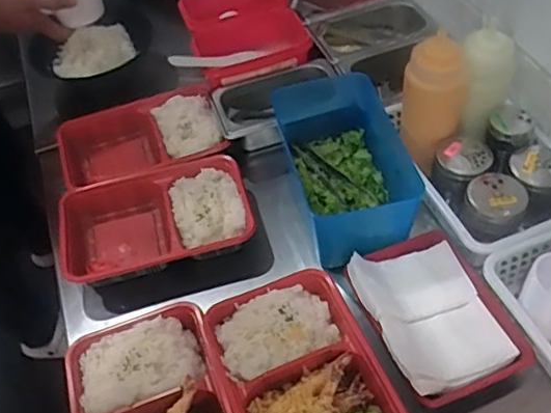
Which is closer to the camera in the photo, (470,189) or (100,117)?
(470,189)

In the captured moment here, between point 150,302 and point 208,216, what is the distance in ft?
0.39

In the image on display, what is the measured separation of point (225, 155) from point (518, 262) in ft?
1.18

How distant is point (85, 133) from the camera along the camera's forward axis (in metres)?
0.83

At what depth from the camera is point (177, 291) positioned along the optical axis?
2.273 feet

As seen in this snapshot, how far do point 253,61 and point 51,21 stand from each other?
28.1cm

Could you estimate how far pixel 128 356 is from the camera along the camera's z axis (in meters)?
0.59

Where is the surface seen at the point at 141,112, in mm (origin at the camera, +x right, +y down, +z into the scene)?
(-186, -130, 829)

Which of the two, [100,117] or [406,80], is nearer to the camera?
[406,80]

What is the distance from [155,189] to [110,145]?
13.8 centimetres

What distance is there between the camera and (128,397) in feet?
1.83

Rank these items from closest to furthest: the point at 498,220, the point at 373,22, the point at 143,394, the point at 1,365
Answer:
the point at 143,394 → the point at 498,220 → the point at 373,22 → the point at 1,365

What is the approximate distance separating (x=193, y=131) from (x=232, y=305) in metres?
0.28

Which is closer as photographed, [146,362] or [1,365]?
[146,362]

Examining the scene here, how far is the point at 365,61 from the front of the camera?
0.82 meters

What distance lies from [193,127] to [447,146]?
0.33m

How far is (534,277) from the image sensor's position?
57.5 cm

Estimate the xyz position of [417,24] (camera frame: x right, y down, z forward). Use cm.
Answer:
(21.4, -27.4, 89.5)

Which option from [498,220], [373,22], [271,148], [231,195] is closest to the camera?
[498,220]

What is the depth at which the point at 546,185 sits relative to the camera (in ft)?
2.11

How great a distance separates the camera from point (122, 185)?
73.8cm

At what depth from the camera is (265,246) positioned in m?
0.70

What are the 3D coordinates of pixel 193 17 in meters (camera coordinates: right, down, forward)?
(-0.123, -0.284, 0.897)
